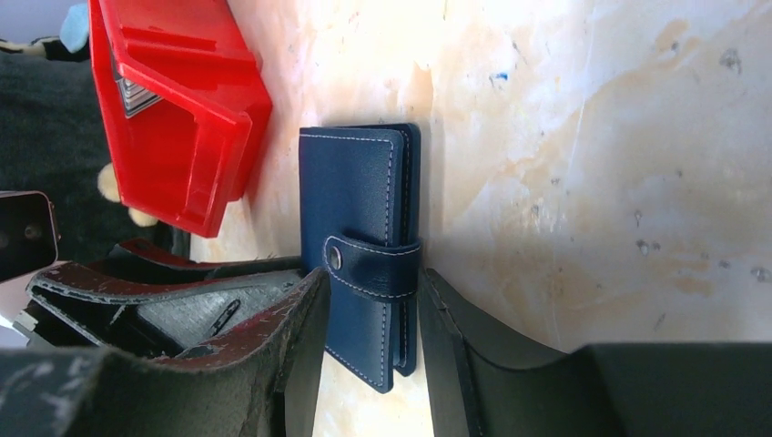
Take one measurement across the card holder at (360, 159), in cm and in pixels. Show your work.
Physical size ≈ 10.4 cm
Opposite edges: (359, 127), (361, 378)
Apparent size = √((361 - 359)² + (378 - 127)²) = 251 px
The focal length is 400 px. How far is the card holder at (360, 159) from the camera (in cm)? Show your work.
Depth = focal length × physical size / apparent size = 400 × 10.4 / 251 = 16.6 cm
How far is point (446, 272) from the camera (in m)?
0.145
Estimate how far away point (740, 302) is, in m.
0.080
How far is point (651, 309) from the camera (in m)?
0.094
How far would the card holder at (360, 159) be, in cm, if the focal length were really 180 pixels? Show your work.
Depth = focal length × physical size / apparent size = 180 × 10.4 / 251 = 7.5 cm
